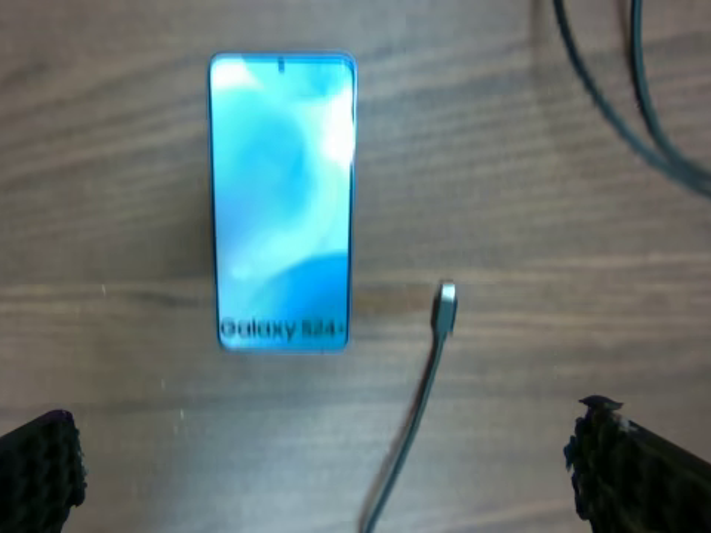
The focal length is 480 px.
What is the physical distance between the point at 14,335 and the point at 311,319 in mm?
173

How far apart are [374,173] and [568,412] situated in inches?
7.60

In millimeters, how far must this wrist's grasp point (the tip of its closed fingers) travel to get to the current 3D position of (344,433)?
215

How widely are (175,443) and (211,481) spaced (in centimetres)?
3.5

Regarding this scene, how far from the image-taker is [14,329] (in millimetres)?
260

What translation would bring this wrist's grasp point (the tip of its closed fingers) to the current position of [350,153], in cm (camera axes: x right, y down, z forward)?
(0.6, -9.3, 15.6)

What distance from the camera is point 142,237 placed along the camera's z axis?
10.11 inches

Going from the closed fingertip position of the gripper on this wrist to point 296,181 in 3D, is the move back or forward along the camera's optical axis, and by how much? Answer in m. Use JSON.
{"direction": "forward", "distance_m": 0.156}

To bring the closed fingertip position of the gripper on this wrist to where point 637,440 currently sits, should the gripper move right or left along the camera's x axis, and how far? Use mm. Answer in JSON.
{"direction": "right", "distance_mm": 56}

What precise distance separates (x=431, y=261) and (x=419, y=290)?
18mm

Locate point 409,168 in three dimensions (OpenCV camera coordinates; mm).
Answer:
(29, -53, 265)

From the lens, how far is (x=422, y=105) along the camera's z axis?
0.258 m

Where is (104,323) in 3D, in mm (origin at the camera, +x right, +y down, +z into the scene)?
(-145, 33, 265)

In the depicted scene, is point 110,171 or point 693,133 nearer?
point 110,171

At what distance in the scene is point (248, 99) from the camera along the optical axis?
239mm

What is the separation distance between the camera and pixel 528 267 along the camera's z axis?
0.938 ft

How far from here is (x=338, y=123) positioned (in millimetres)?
247

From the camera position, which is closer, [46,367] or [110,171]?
[110,171]

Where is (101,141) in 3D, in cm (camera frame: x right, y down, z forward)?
(-13.4, -6.6, 24.3)

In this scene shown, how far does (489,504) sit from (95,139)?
1.069 ft

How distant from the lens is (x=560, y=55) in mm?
260

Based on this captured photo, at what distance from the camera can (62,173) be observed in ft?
0.801

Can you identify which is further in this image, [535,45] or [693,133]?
[693,133]

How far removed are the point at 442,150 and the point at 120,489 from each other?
0.283 meters

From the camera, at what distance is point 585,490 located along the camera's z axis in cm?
9.4
